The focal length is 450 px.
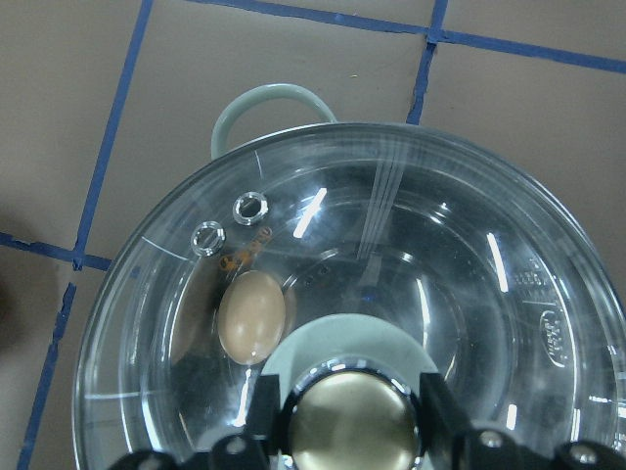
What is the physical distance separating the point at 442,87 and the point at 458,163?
6.08 inches

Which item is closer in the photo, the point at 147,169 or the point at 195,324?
the point at 195,324

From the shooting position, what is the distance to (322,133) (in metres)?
0.23

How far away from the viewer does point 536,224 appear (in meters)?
0.22

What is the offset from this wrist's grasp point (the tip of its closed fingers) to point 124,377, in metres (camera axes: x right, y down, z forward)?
(-0.105, 0.011, 0.060)

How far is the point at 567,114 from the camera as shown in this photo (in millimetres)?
344

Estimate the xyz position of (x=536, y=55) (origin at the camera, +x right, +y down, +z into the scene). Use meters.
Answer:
(0.169, -0.137, 0.351)

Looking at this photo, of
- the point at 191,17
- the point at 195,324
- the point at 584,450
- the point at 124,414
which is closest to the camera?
the point at 584,450

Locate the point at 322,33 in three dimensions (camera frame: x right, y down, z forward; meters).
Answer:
(0.003, -0.162, 0.370)

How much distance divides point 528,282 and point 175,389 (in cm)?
19.6

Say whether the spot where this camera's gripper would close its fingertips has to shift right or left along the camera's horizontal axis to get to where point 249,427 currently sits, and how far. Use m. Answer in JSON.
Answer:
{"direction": "left", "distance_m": 0.029}

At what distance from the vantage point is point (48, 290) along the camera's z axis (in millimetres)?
370

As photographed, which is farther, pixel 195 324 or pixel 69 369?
pixel 69 369

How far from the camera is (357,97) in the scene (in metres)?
0.36

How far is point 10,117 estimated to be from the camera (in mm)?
390

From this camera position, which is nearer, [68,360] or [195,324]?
[195,324]

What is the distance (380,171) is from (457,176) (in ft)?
0.14

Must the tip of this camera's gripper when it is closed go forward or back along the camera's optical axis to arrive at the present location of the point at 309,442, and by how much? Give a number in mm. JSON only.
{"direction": "back", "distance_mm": 21}

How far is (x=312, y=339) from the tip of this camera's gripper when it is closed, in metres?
0.03

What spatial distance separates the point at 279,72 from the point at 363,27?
0.253 ft

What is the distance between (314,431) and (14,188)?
1.209ft

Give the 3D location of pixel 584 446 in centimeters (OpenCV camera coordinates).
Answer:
(6.1, 4.9, 10.3)

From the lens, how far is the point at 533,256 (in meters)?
0.23

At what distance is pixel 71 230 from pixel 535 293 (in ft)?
1.14

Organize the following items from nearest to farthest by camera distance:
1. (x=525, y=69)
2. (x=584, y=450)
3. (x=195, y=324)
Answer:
(x=584, y=450), (x=195, y=324), (x=525, y=69)

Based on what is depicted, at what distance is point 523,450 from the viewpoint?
0.11 meters

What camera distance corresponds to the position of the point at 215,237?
0.25 metres
